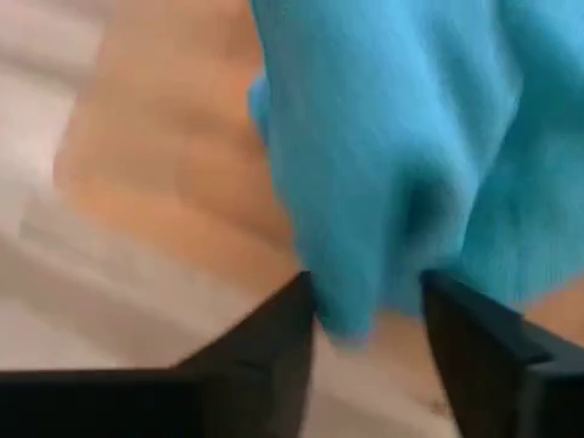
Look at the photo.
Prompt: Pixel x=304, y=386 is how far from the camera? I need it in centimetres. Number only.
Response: 9.2

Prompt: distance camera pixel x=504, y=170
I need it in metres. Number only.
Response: 0.109

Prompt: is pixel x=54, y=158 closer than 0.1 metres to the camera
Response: Nope

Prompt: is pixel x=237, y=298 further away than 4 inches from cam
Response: Yep

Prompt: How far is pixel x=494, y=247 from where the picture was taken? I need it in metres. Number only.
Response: 0.112

